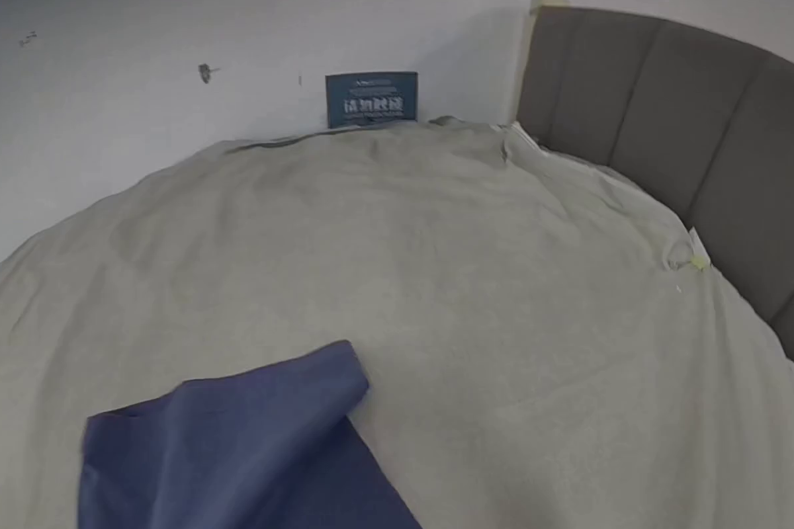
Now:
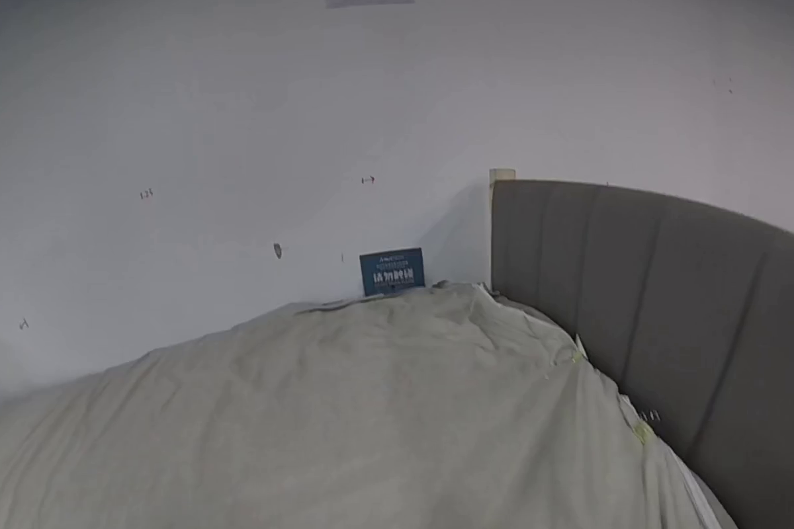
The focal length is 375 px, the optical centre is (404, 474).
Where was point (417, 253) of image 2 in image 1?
[410, 78]
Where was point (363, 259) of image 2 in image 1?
[331, 81]
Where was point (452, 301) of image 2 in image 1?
[469, 140]
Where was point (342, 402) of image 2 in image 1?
[297, 291]
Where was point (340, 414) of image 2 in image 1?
[294, 318]
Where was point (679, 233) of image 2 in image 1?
out of view
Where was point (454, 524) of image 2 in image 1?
out of view
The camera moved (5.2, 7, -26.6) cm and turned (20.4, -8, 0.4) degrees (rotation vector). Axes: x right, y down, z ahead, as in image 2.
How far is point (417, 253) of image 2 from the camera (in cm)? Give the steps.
In image 1: (410, 78)
Lens distortion: too large to triangulate
Estimated depth ≈ 95.9 cm
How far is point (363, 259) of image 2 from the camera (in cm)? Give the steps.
In image 1: (331, 81)
Lens distortion: too large to triangulate
Estimated depth ≈ 94.9 cm
